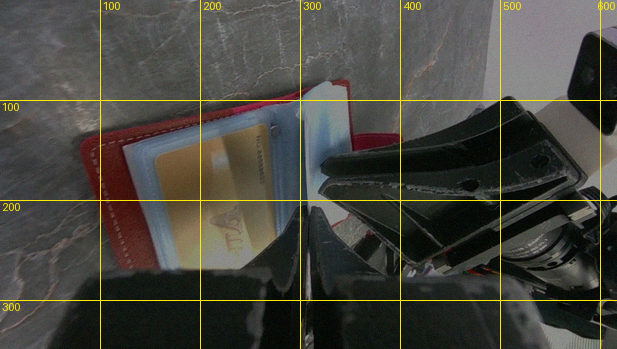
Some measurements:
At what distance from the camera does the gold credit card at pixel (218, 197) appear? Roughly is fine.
The gold credit card at pixel (218, 197) sits about 141 mm away.
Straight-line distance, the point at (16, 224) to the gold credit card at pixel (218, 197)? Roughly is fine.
It's about 67 mm.
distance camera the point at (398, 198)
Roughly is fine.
Maybe 180 mm.
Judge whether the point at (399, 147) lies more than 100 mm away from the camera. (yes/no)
Yes
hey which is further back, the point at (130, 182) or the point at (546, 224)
My answer is the point at (546, 224).
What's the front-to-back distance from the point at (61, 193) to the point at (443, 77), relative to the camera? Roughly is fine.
That's about 260 mm.
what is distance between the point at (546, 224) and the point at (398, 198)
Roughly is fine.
Best guess: 75 mm.
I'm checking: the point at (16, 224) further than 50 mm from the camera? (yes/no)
Yes
